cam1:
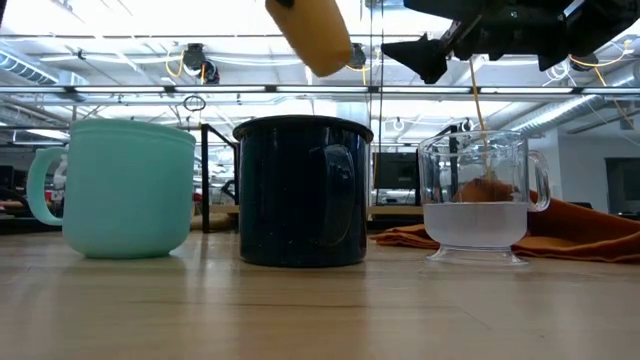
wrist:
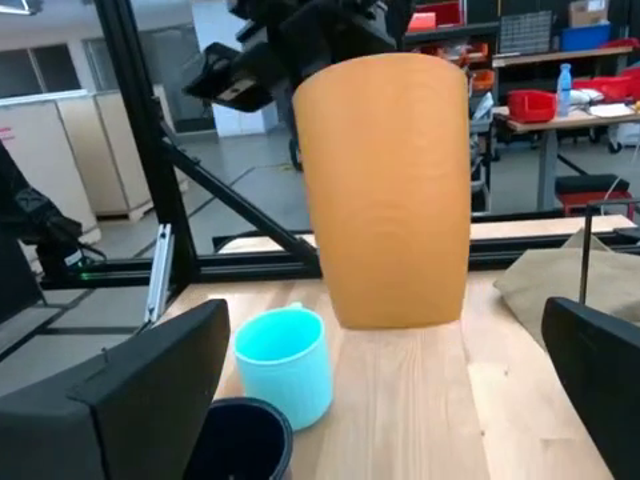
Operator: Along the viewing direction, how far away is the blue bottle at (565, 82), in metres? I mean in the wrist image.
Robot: 2.002
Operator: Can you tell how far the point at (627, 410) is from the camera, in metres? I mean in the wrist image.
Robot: 0.075
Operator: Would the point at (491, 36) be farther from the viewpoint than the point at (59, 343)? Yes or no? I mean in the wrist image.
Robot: no
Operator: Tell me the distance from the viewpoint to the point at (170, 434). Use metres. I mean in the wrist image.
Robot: 0.080
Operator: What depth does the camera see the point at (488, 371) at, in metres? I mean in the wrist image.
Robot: 0.434
